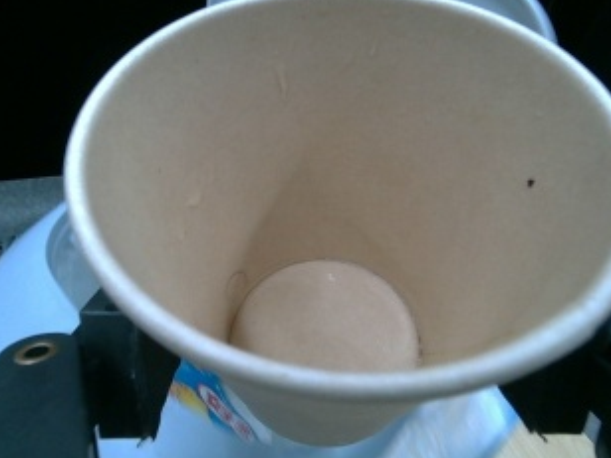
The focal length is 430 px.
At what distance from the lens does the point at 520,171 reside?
80 millimetres

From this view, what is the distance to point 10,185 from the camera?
1.575 meters

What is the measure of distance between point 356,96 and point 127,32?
1.440 meters

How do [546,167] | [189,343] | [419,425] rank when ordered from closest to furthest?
1. [189,343]
2. [546,167]
3. [419,425]

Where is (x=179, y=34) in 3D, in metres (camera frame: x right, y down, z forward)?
(-0.021, -0.033, 0.071)

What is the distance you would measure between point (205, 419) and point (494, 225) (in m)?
0.107

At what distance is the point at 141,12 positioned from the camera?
1.260 meters

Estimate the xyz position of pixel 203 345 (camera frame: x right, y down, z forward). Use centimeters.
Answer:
(-1.0, 1.2, 4.3)

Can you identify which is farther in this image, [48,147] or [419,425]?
[48,147]

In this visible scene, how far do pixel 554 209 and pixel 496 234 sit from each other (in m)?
0.016

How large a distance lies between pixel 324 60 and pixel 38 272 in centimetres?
15.1

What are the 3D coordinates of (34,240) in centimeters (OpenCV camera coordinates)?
(-12.0, 0.5, 18.5)

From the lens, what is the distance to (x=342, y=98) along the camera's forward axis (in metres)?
0.095

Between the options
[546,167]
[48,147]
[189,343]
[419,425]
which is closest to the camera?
[189,343]

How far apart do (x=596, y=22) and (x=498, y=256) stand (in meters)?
1.328

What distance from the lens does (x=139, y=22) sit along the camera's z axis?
50.28 inches

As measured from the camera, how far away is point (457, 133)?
8.9 centimetres

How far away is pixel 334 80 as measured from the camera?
0.302ft

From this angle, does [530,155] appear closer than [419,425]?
Yes

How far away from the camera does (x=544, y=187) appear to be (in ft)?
0.246

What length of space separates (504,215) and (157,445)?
0.394 feet

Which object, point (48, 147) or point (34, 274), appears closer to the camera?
point (34, 274)

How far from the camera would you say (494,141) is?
0.083m
